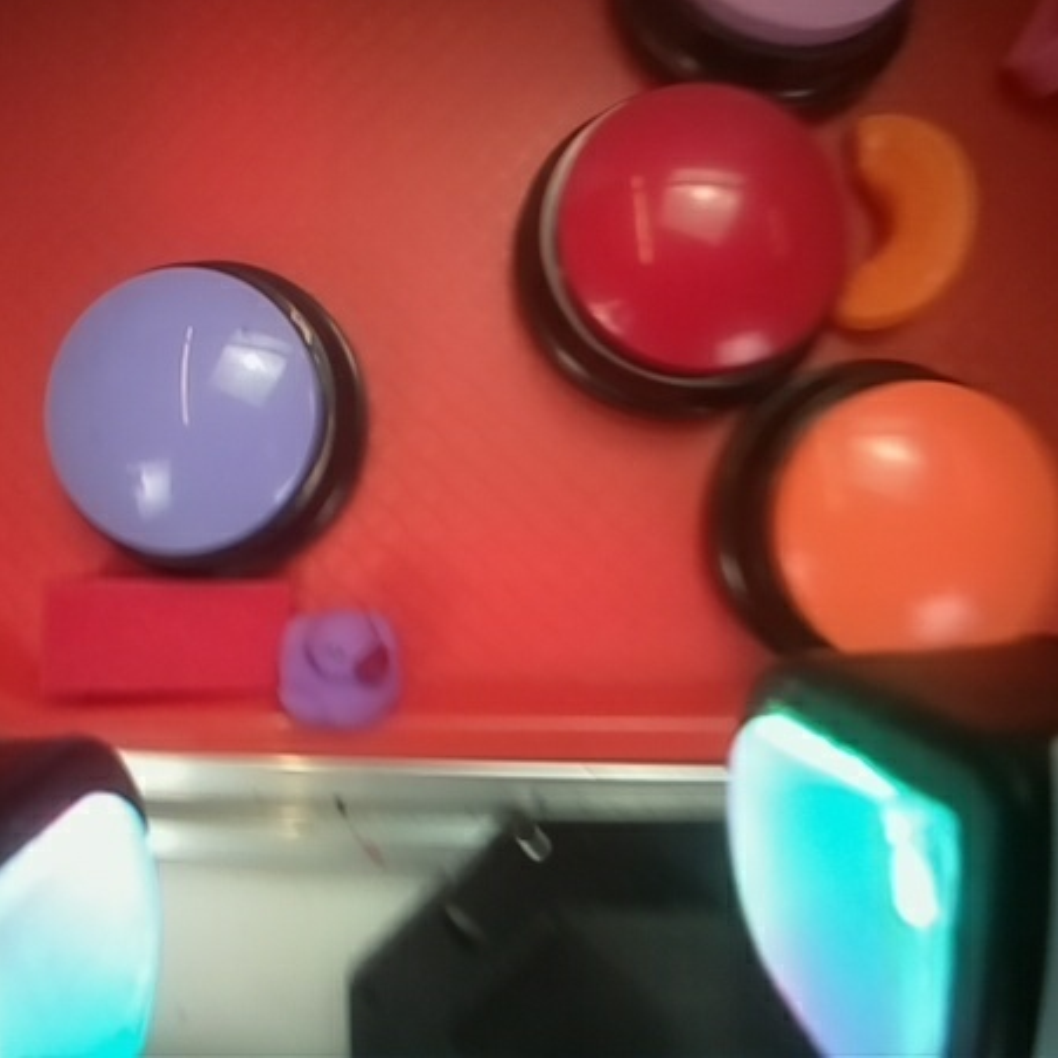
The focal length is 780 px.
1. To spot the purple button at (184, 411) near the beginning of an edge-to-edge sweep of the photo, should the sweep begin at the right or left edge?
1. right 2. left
2
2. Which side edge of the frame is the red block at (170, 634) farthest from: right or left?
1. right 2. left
1
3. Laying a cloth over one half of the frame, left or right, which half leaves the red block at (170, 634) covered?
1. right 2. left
2
